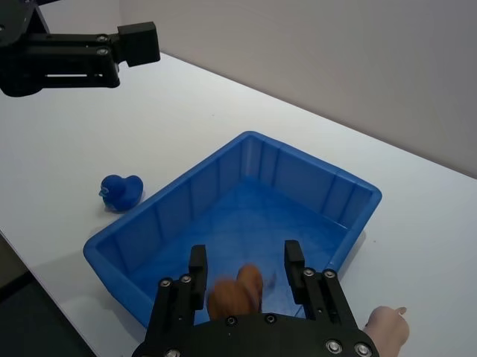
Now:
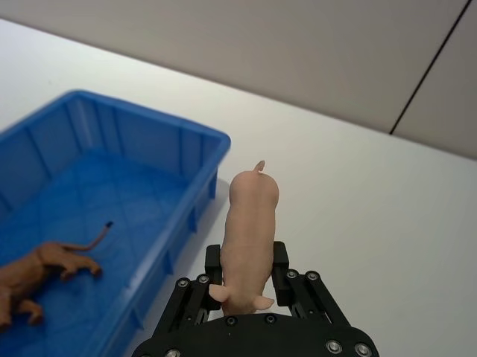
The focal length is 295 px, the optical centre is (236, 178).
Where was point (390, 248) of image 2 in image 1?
out of view
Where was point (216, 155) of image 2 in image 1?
[369, 208]
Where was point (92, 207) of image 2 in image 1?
[249, 228]
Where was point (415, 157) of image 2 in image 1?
out of view
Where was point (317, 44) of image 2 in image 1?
[473, 107]
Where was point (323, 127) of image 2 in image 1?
[465, 190]
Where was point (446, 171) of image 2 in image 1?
out of view
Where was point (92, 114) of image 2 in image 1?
[257, 151]
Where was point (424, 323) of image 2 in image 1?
out of view
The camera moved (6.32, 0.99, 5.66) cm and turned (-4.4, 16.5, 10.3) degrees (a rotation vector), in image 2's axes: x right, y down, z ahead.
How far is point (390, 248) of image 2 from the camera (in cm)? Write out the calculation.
Match in image 1: out of view, so can't triangulate
Depth by eye ≈ 30.0 cm
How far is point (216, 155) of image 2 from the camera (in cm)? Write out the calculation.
Match in image 1: (369, 208)
Lens distortion: small
Corrected for the turn = (369, 208) rotated by (4.4, -16.5, -10.3) degrees = (277, 169)
Parallax in x = 277 - 216 = 61 px
Pixels from centre = 277 - 236 = 41 px
Depth = (focal length × move right - pixels from centre × move ahead) / parallax = (295 × 6.32 - 41 × 5.66) / 61 = (1864.4 - 232.06) / 61 = 1632.34 / 61 = 26.8 cm
